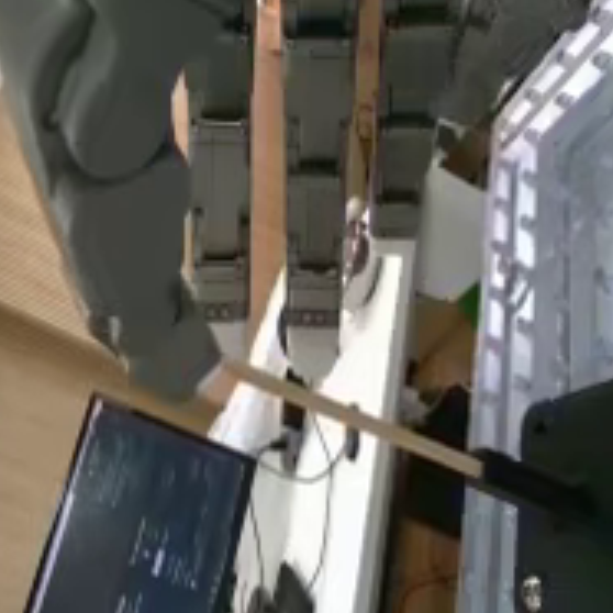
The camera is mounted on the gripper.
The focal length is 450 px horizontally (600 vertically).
Operator: Need depth of the black block at [601, 515] from the camera.
Robot: 0.5 feet
Operator: How far does pixel [469, 245] lie from the point of view of this shot?
Robot: 2.4 feet
Operator: Tell me how far into the scene pixel [64, 426] sits, measured from the camera.
Robot: 7.7 feet
Operator: How distant is pixel [469, 245] from the black block at [601, 515]?
Robot: 1.9 feet
Operator: Which lies at a shorter distance from the camera: pixel [598, 393] or pixel [64, 321]?
Robot: pixel [598, 393]
Operator: Say how far pixel [598, 393] is from pixel [14, 377].
Robot: 9.0 feet
Operator: Which is the far one, pixel [179, 542] or pixel [44, 285]?
Robot: pixel [44, 285]
Operator: How far away from the viewer does pixel [14, 377] sit?
Robot: 7.7 feet
